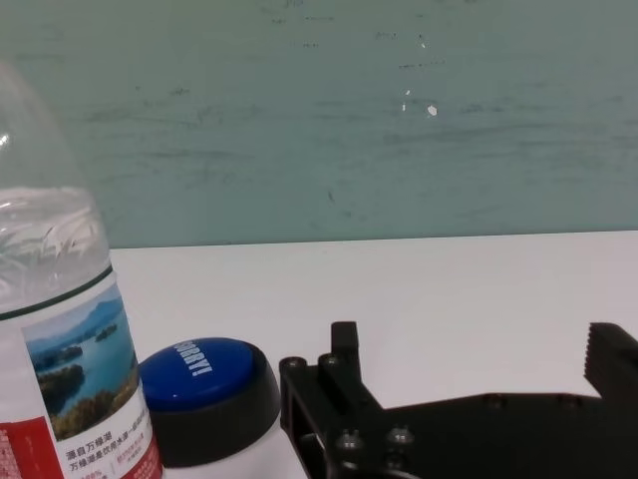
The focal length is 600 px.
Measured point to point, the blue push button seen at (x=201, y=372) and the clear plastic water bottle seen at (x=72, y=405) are 120 mm apart.
